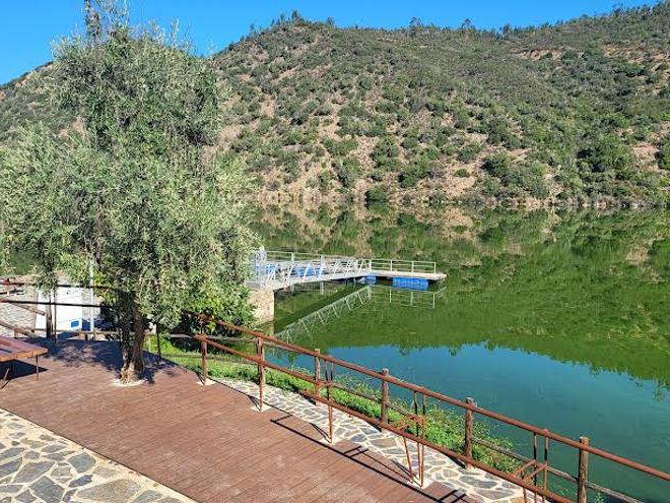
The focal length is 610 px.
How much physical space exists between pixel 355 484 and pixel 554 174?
73827 millimetres

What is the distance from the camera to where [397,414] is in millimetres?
12363

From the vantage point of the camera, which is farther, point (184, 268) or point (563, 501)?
point (184, 268)

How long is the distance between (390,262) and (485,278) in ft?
19.0

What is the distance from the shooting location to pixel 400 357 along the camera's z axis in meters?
21.0

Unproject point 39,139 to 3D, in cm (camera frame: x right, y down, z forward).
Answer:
(-453, -171, 900)

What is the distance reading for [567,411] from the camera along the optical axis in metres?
16.5

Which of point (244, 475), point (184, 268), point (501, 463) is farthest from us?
point (501, 463)

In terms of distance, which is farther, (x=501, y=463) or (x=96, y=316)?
(x=96, y=316)

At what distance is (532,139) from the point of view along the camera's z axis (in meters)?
79.5

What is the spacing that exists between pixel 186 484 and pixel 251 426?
1.88 meters

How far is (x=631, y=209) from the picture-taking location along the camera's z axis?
228 ft

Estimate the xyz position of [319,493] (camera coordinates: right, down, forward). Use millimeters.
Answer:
(-184, 2766, 6937)

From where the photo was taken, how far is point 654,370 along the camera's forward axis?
67.6ft

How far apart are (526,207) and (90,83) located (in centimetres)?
6759

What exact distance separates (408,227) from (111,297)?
47.6m

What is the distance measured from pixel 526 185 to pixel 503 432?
6208 centimetres

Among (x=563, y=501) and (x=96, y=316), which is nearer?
(x=563, y=501)

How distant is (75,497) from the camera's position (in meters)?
6.51

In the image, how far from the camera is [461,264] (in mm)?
41067

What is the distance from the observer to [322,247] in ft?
152

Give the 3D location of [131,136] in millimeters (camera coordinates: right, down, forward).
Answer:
(-3131, -1765, 9130)

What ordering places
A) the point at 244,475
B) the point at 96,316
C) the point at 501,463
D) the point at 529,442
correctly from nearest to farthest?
1. the point at 244,475
2. the point at 501,463
3. the point at 529,442
4. the point at 96,316
